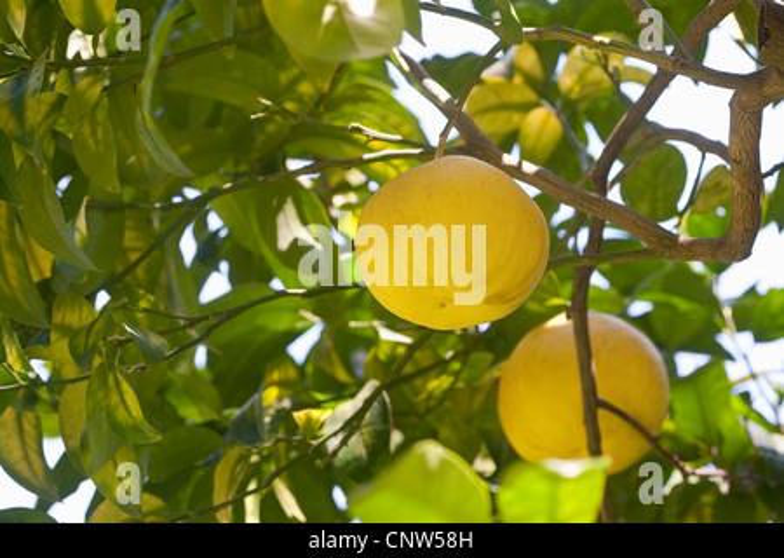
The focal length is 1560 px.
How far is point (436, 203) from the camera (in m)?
0.926
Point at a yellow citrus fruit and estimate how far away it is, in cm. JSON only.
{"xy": [452, 244], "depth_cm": 93.2}
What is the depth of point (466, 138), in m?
1.032
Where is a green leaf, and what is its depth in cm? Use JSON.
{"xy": [424, 490], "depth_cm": 67.6}
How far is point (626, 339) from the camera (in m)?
1.249
